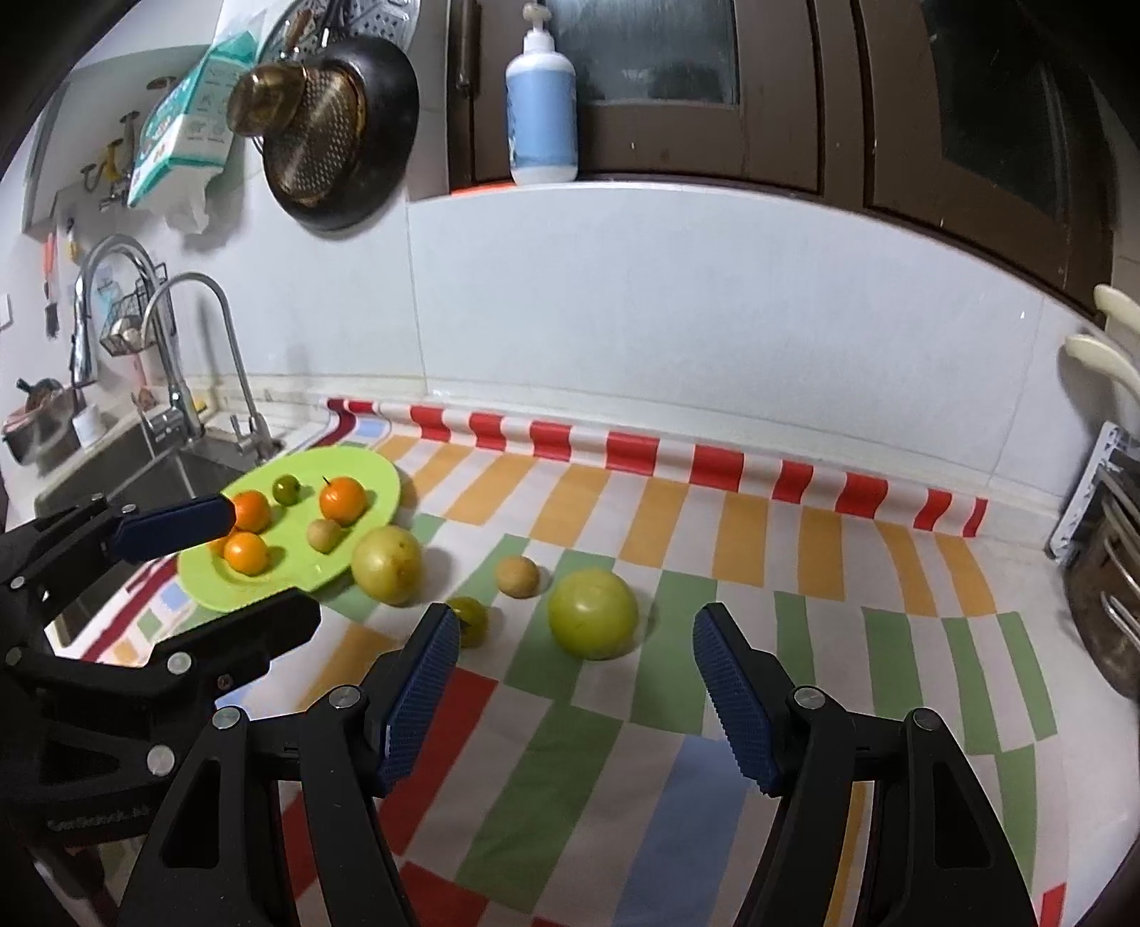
the large green fruit @ (593, 613) is the destination; in depth from the camera, the faucet goes closer
Carrying the faucet to the striped cloth @ (641, 542) means a horizontal move to the right in the frame.
To place the large green fruit @ (593, 613) at the faucet, the robot would have to move it horizontally to the left in the image.
